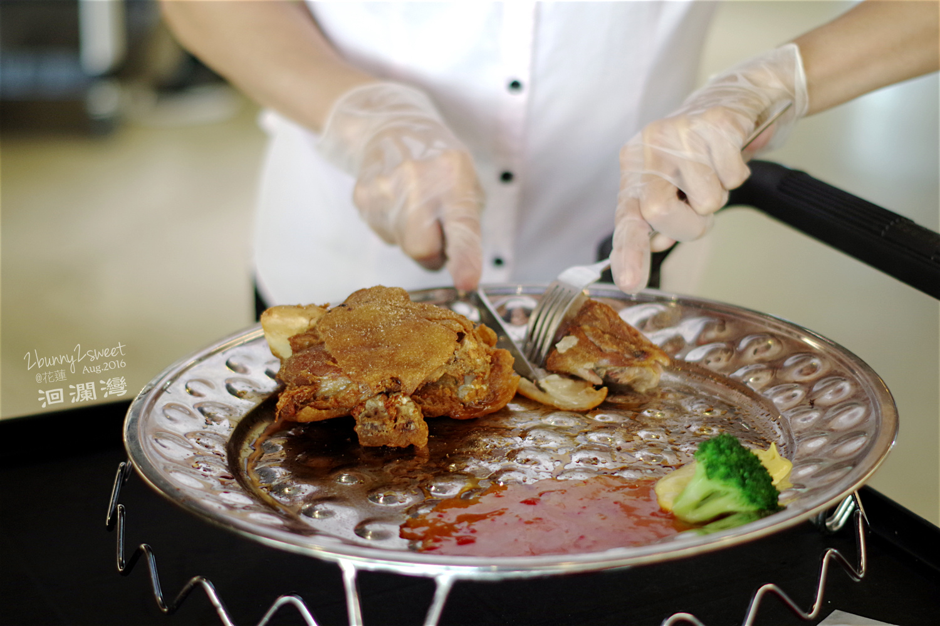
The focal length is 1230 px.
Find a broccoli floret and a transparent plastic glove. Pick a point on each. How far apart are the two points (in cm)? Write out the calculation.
Broccoli floret: pixel (727, 485), depth ≈ 52.1 cm
Transparent plastic glove: pixel (699, 158), depth ≈ 68.2 cm
Offset in the image plane ≈ 16.0 cm
Depth offset = 68.2 − 52.1 = 16.1 cm
Distance = √(offset in the image plane² + depth offset²) = √(16.0² + 16.1²) = 22.7 cm
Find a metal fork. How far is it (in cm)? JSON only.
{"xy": [579, 280], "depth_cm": 66.6}
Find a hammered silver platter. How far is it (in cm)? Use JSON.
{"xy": [513, 443], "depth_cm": 59.9}
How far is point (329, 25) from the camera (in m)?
0.836
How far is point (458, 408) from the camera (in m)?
0.619
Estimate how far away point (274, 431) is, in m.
0.614
